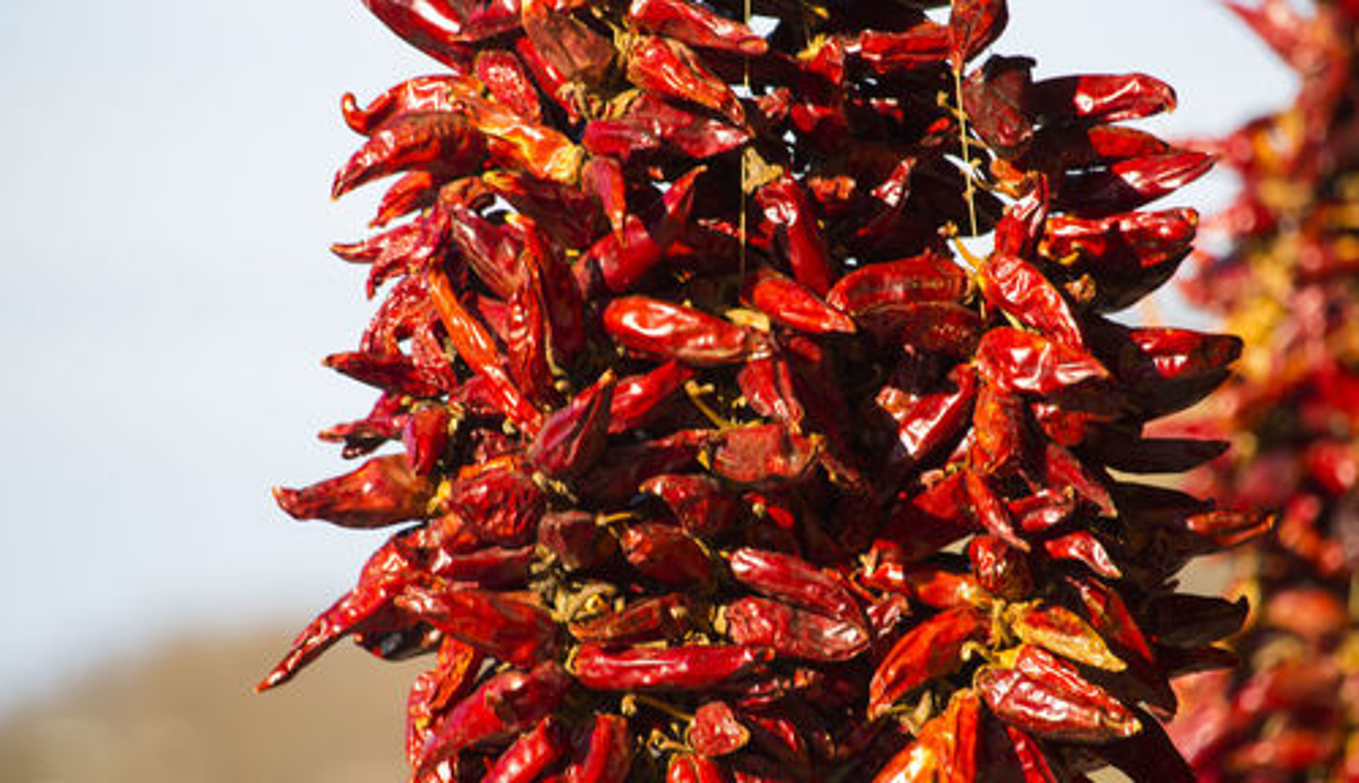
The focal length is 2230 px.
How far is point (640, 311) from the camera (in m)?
0.79
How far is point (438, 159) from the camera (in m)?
0.83
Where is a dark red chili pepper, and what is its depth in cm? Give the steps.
Pixel: (664, 667)
Edge pixels: (572, 670), (770, 656)
Size in pixels = √((770 − 572)² + (670 − 656)²) = 198 px
Actual size ≈ 7.0 cm
Distance from the camera = focal length × actual size / size in pixels = 2230 × 7.0 / 198 = 78.8 cm
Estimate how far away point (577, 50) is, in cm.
81.4
